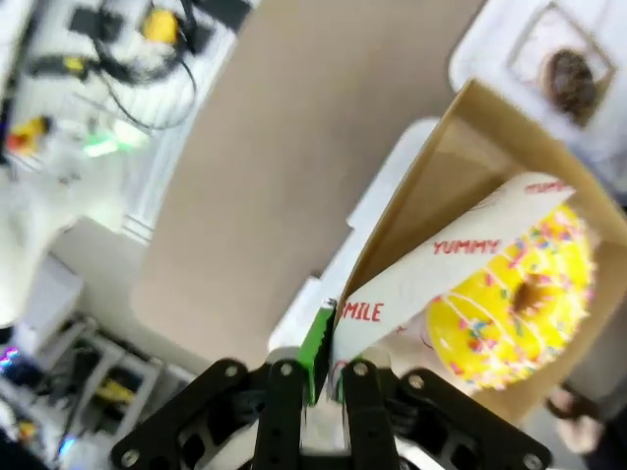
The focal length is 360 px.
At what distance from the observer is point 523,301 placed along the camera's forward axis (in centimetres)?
13.2

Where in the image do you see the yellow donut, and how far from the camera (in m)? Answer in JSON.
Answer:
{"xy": [521, 314], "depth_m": 0.132}

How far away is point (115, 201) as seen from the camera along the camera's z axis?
0.657 m

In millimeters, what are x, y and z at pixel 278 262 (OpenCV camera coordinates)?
(-53, 41, 536)

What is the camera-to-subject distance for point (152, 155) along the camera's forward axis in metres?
0.633

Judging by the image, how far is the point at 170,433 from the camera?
0.267 ft

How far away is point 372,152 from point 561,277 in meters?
0.350

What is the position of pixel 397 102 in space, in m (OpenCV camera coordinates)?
(0.105, -0.166, 0.424)

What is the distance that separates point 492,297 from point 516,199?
0.133ft

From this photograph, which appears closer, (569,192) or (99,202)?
(569,192)

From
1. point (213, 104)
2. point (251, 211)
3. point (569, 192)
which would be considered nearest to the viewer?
point (569, 192)

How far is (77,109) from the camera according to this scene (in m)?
0.583

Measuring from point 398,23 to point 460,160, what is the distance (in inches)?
13.26

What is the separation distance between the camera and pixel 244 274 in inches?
21.70

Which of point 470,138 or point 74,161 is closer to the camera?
point 470,138

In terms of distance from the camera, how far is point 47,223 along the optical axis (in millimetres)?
439

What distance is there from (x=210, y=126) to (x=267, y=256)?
0.677ft

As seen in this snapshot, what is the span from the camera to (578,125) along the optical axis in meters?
0.378
